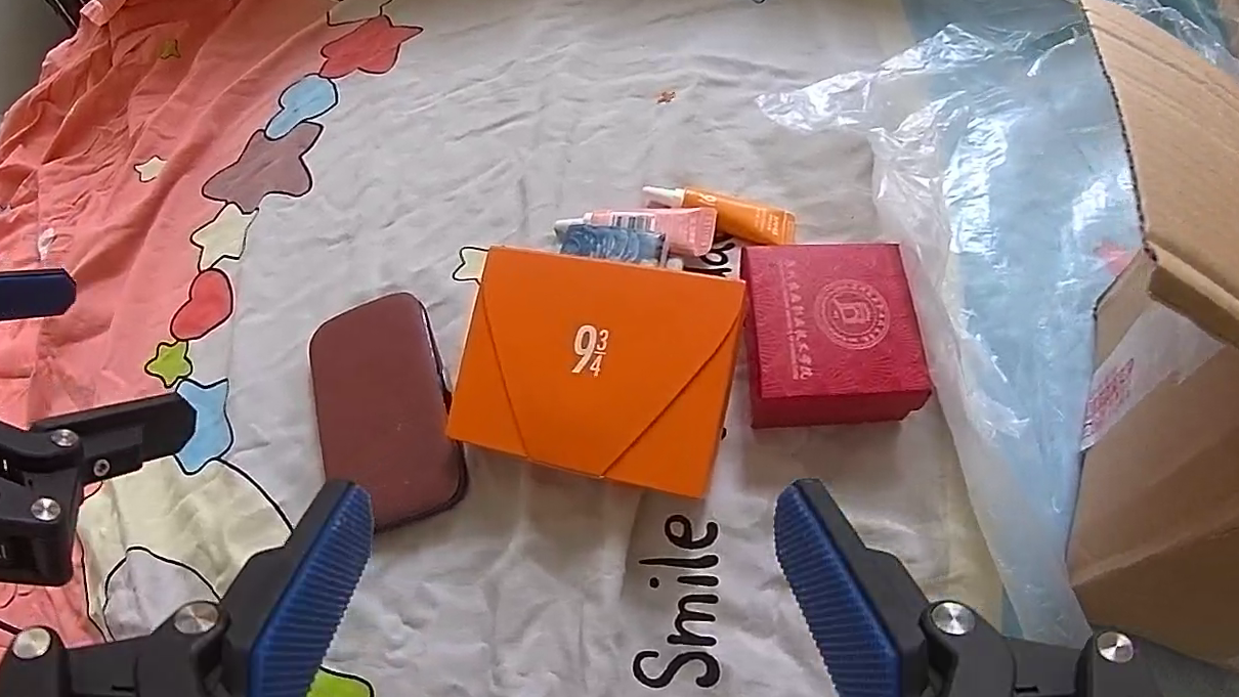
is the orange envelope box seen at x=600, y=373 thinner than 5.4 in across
yep
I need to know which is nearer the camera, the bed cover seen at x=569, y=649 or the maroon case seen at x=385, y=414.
the bed cover
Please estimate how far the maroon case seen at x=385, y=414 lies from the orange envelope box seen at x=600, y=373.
about 3.9 in
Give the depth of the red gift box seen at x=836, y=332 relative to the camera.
about 8.8 in
